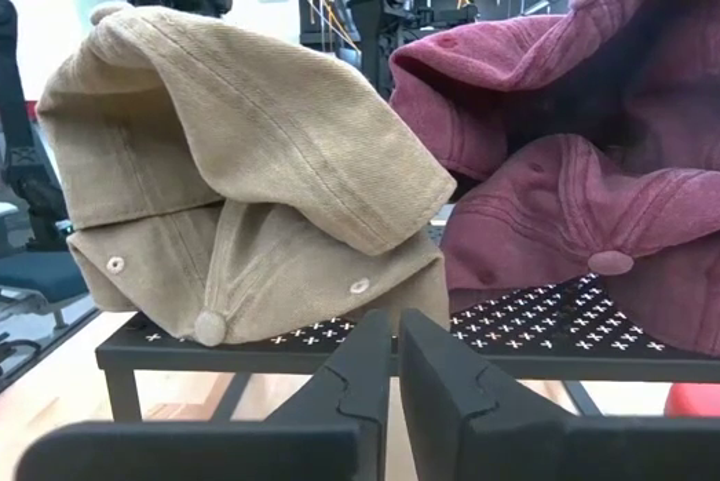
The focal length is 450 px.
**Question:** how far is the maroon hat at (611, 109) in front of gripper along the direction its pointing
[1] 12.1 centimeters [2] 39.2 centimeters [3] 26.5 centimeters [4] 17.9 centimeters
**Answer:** [4]

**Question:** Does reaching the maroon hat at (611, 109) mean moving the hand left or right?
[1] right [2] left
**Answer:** [1]

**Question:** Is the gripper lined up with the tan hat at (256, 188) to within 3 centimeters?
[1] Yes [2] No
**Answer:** [2]

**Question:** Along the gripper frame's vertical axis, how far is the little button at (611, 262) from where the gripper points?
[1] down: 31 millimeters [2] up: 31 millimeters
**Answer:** [1]

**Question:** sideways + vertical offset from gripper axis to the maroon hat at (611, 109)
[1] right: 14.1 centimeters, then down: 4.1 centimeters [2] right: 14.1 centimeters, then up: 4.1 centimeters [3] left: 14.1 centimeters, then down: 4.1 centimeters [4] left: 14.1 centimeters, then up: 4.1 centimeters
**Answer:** [2]

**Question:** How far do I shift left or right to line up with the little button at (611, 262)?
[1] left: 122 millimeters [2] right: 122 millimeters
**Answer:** [2]

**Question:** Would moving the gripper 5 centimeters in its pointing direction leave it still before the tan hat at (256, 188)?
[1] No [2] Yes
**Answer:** [2]

